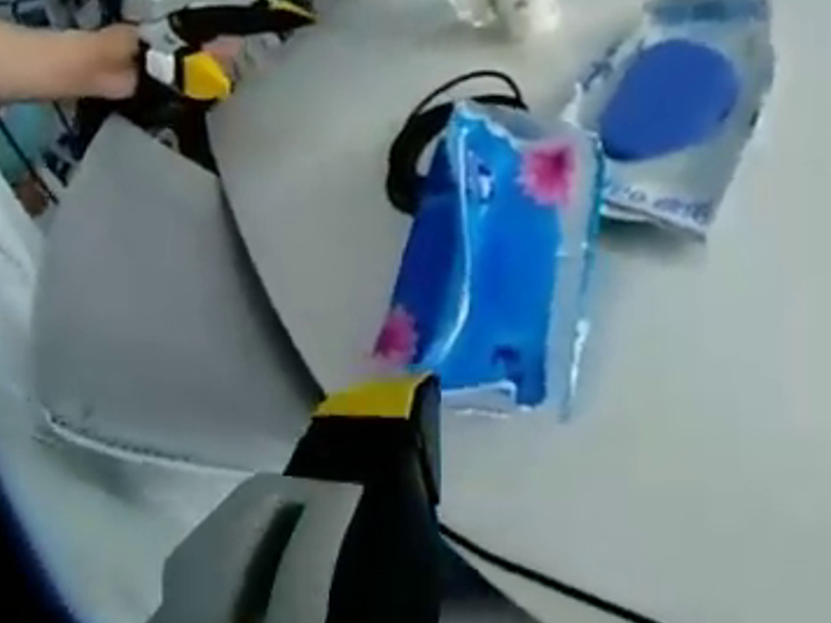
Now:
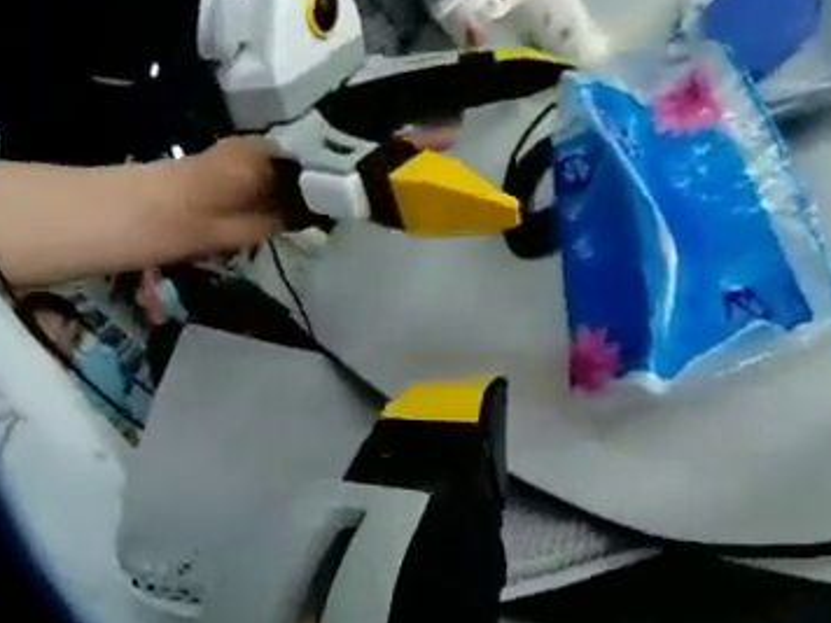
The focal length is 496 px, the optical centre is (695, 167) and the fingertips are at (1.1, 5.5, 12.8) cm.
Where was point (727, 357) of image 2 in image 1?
[472, 397]
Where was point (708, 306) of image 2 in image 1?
[481, 350]
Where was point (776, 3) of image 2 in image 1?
[696, 84]
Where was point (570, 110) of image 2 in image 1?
[454, 128]
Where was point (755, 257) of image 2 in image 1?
[527, 332]
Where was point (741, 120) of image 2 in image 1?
[576, 210]
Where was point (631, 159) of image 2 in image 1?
[471, 210]
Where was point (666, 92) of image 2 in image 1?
[539, 149]
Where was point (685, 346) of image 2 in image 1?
[451, 374]
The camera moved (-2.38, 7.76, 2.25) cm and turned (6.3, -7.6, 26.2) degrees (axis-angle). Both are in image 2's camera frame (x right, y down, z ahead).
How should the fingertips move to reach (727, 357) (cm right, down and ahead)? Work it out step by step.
Same point in image 1: (472, 397)
Lens distortion: too large to triangulate
Depth ~ 14.1 cm
Right of the camera ~ 1.0 cm
Down from the camera ~ 5.7 cm
Offset = (right, down, depth) - fingertips = (1.0, 5.7, 14.1) - (1.1, 5.5, 12.8) = (-0.1, 0.2, 1.3) cm
Between the fingers? maybe
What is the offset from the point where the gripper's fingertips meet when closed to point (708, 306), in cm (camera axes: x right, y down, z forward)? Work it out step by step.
Same point in image 1: (481, 350)
Lens distortion: too large to triangulate
Depth ~ 15.8 cm
Right of the camera ~ 0.4 cm
Down from the camera ~ 4.6 cm
Offset = (right, down, depth) - fingertips = (0.4, 4.6, 15.8) - (1.1, 5.5, 12.8) = (-0.7, -0.9, 3.0) cm
Between the fingers? no
